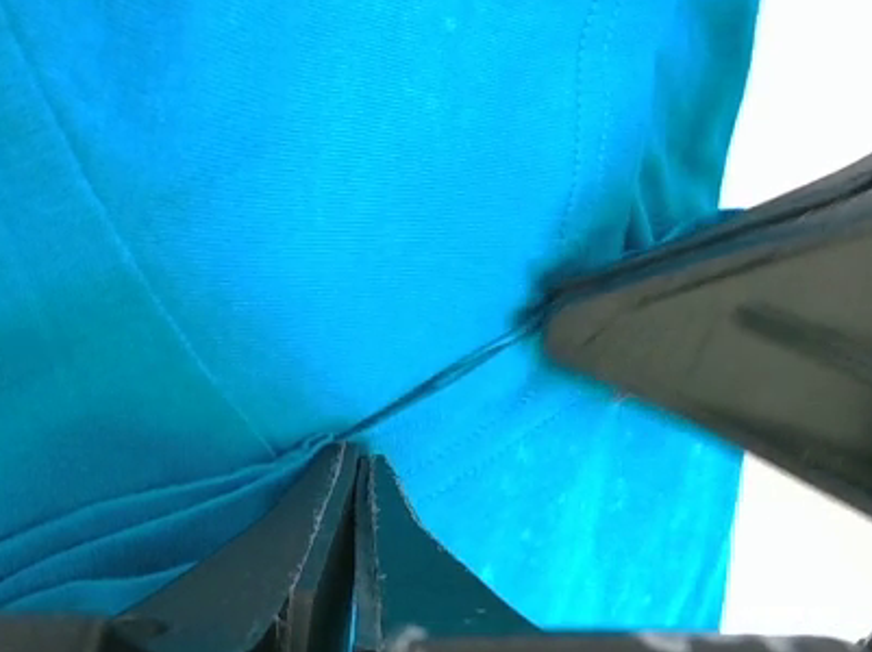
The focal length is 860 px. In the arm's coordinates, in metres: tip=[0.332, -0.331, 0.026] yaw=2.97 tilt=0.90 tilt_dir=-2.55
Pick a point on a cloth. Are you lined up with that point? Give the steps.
Cloth: at (118, 161)
Where the gripper would land if it went straight down: (331, 459)
Error right in the picture ~ -0.037 m
Error up in the picture ~ 0.054 m
Picture right, in the arm's axes = (cos(yaw), sin(yaw)) = (cos(2.97), sin(2.97)) = (-0.985, 0.171)
Picture up, in the arm's axes = (-sin(yaw), cos(yaw)) = (-0.171, -0.985)
Move = error right * picture right + error up * picture up = -0.037 * (-0.985, 0.171) + 0.054 * (-0.171, -0.985) = (0.027, -0.060) m
Goal = tip + move = (0.332, -0.331) + (0.027, -0.060) = (0.359, -0.391) m
Length of the move = sqrt(0.027**2 + (-0.060)**2) = 0.066 m
Lined up (within 0.02 m)? 0.066 >= 0.02, so no
